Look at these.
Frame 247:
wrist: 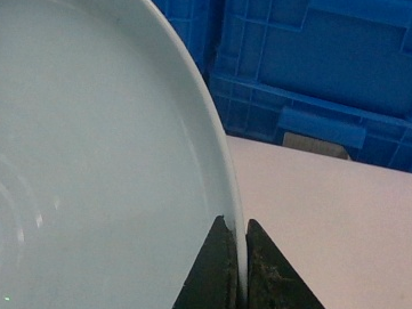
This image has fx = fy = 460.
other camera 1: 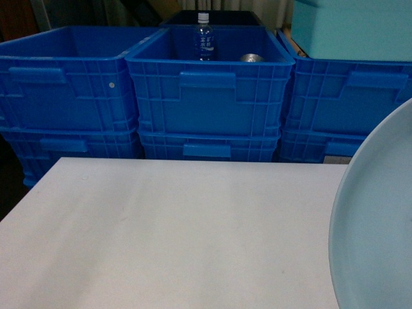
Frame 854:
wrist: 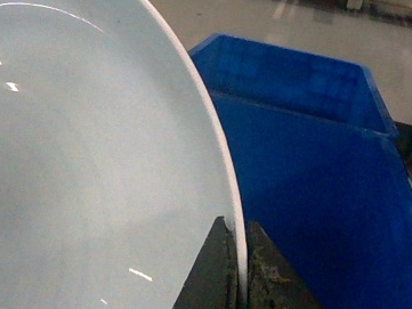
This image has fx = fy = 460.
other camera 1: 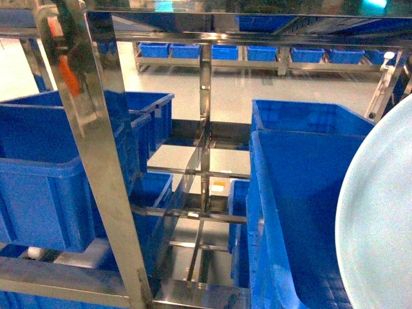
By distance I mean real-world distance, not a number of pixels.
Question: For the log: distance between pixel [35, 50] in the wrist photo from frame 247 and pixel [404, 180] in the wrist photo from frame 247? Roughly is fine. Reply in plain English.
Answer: The real-world distance between pixel [35, 50] in the wrist photo from frame 247 and pixel [404, 180] in the wrist photo from frame 247 is approximately 50 centimetres.

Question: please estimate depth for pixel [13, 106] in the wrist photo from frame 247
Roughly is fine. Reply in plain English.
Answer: The camera sees pixel [13, 106] in the wrist photo from frame 247 at a depth of 13 centimetres.

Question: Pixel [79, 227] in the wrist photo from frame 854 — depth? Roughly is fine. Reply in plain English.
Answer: The scene depth at pixel [79, 227] in the wrist photo from frame 854 is 12 centimetres.

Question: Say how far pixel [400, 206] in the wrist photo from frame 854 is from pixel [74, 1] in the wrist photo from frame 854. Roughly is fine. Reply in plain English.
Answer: From pixel [400, 206] in the wrist photo from frame 854 to pixel [74, 1] in the wrist photo from frame 854 it is 36 centimetres.

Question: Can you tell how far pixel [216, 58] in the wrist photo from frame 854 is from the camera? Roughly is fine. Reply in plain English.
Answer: Pixel [216, 58] in the wrist photo from frame 854 appears at a camera distance of 94 centimetres.

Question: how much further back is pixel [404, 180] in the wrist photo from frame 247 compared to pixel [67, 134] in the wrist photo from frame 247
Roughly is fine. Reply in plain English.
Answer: Pixel [404, 180] in the wrist photo from frame 247 sits deeper in the scene than pixel [67, 134] in the wrist photo from frame 247, by 42 centimetres.

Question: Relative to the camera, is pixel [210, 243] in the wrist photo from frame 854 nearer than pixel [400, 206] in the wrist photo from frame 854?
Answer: Yes

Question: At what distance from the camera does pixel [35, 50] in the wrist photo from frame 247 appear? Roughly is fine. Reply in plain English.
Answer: The depth of pixel [35, 50] in the wrist photo from frame 247 is 13 centimetres.

